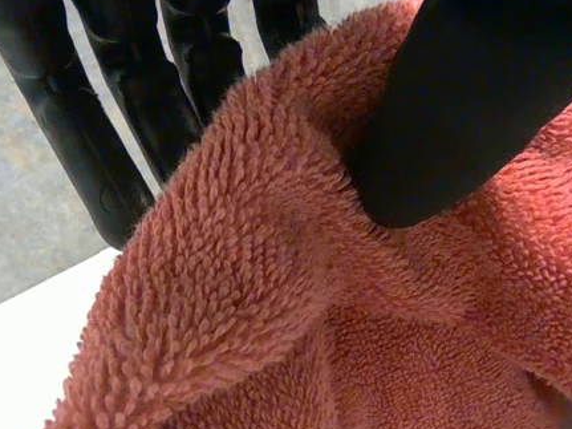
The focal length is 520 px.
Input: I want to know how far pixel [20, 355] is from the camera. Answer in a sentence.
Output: The range from the camera to pixel [20, 355] is 46.9 cm.
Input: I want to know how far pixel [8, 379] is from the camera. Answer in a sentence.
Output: The range from the camera to pixel [8, 379] is 43.4 cm.
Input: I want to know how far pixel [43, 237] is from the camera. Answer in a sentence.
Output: The range from the camera to pixel [43, 237] is 62.4 cm.
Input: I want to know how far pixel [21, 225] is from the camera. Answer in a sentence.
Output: The range from the camera to pixel [21, 225] is 61.1 cm.
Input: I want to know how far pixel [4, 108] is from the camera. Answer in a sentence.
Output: The range from the camera to pixel [4, 108] is 57.6 cm.
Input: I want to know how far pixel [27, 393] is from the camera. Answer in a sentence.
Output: The range from the camera to pixel [27, 393] is 40.0 cm.
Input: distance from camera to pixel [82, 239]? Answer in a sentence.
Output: The depth of pixel [82, 239] is 64.3 cm.
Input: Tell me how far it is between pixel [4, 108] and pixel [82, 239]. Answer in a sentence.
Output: The 3D distance between pixel [4, 108] and pixel [82, 239] comes to 17.5 cm.
